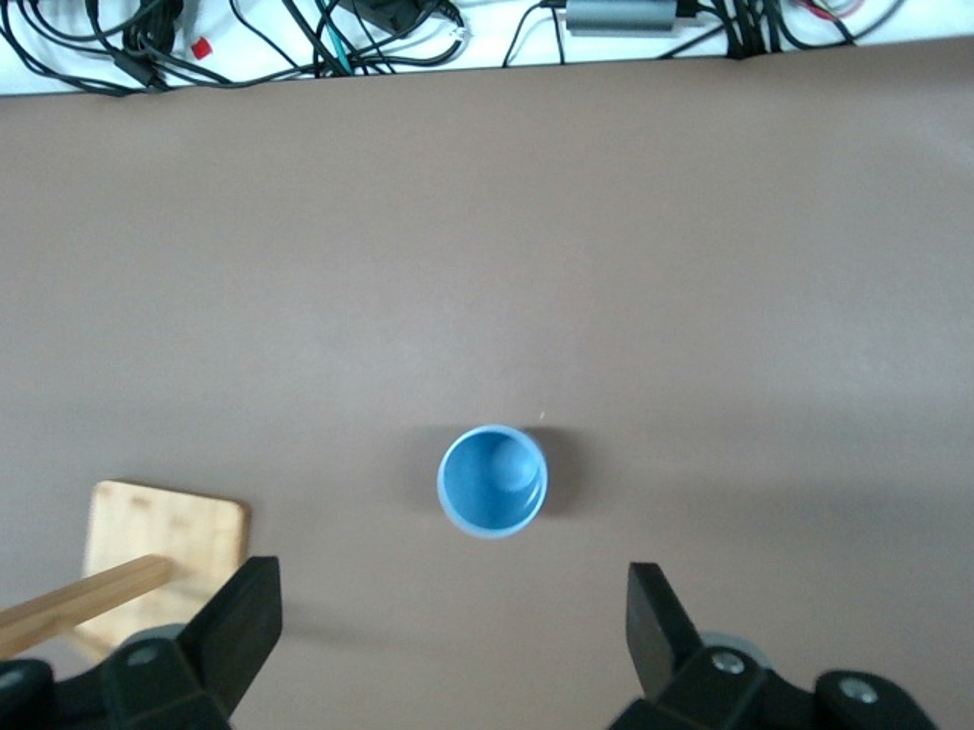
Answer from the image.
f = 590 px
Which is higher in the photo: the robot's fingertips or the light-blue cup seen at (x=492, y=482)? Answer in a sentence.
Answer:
The light-blue cup seen at (x=492, y=482) is higher in the photo.
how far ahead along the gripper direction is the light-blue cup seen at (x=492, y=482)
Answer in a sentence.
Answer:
Moving straight along its axis, the tool tip reaches the level of the light-blue cup seen at (x=492, y=482) after 35.9 centimeters.
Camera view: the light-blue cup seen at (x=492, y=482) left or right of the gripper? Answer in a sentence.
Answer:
Relative to the end effector, the light-blue cup seen at (x=492, y=482) falls on the right.
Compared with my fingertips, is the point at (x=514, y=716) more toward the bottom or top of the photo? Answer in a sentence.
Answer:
The point at (x=514, y=716) is closer to the bottom edge than the fingertips.
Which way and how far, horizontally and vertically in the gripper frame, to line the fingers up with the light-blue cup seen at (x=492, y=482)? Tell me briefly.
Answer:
Go 1.0 centimeters to the right and 6.9 centimeters down.
